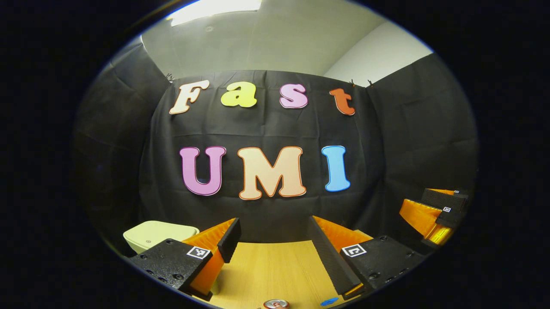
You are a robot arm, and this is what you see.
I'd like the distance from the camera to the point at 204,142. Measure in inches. 27.9 in.
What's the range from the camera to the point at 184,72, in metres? 1.590 m.
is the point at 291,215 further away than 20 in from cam Yes.
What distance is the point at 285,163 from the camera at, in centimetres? 73.0 cm.
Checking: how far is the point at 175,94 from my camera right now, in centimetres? 73.6 cm.
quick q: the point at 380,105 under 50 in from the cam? Yes.
